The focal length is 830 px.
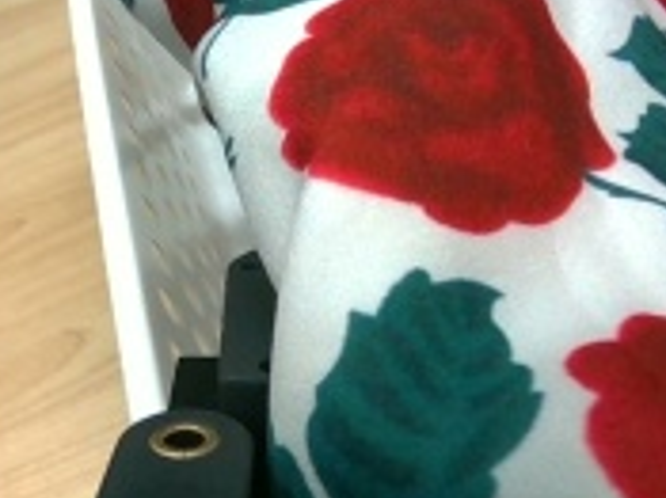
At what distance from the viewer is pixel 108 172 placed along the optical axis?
0.560 ft

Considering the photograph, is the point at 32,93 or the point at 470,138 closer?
the point at 470,138

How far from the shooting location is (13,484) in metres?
0.22

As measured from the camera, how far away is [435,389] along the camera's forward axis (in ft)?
0.23

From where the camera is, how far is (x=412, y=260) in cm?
7.4

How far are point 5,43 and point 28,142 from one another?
8.1 centimetres

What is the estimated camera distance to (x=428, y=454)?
6.9 cm

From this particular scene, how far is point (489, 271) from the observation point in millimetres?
75

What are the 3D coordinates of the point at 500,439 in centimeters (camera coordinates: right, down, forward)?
(1.4, 1.6, 6.8)

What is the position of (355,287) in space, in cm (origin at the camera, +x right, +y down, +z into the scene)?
(0.2, 0.3, 7.4)

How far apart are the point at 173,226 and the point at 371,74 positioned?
119 mm

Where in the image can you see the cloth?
[652, 237]

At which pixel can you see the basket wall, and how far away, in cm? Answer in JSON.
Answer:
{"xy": [135, 237], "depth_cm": 15.8}

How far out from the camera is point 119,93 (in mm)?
203

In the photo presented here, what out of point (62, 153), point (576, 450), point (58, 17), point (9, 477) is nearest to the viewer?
point (576, 450)

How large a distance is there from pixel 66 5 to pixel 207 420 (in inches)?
13.69

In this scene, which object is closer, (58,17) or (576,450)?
(576,450)

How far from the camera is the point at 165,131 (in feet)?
0.78

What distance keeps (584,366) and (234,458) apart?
3.1cm
